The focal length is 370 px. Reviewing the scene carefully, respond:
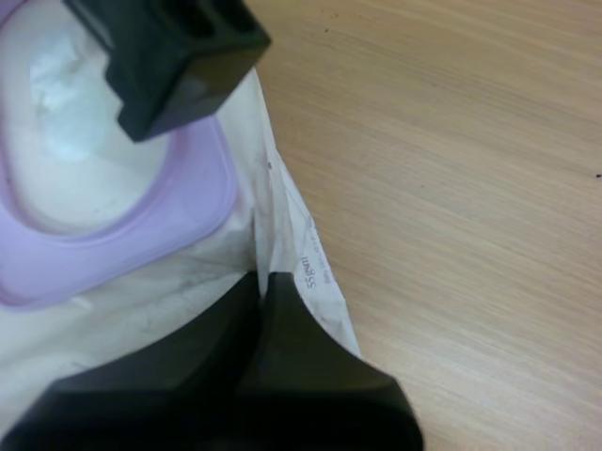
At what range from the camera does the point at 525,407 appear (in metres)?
0.129

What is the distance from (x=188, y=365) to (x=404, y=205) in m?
0.117

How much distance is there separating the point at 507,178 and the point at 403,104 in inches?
2.32

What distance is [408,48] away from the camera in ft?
0.631

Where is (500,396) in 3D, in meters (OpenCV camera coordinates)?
(0.070, 0.062, 0.131)

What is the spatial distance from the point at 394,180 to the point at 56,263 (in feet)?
0.495

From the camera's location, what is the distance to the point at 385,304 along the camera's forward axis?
0.143m

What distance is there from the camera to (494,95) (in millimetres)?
180

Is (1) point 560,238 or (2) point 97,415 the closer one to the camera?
(2) point 97,415

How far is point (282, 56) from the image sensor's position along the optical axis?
19.1 centimetres

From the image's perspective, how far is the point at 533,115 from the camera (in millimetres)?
176

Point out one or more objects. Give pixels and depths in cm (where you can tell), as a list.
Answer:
- white wrapper (283, 244): 15.3 cm
- purple ring (189, 216)

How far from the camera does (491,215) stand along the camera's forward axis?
0.157 meters

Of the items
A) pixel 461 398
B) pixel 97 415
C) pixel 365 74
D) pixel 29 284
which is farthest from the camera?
pixel 365 74

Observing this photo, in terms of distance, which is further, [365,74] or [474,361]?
[365,74]

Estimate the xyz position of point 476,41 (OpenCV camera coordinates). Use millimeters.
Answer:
(90, -98, 194)

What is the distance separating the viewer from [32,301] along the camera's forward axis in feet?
0.487

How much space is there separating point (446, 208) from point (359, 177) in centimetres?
4.0
